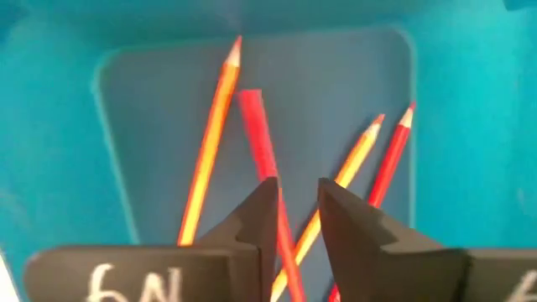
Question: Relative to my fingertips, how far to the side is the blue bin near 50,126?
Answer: 8.7 cm to the left

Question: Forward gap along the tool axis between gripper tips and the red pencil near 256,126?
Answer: approximately 4.2 cm

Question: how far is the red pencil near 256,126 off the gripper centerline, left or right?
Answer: 1.6 cm to the left

